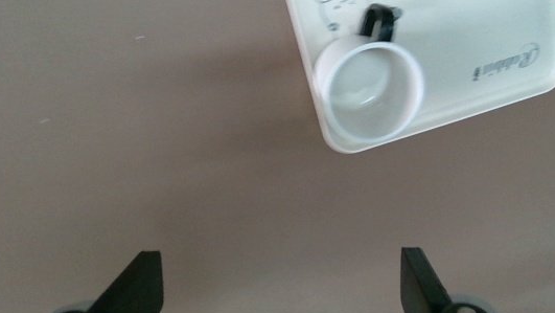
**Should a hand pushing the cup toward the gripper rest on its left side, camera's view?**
no

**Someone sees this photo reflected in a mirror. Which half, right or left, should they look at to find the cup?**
left

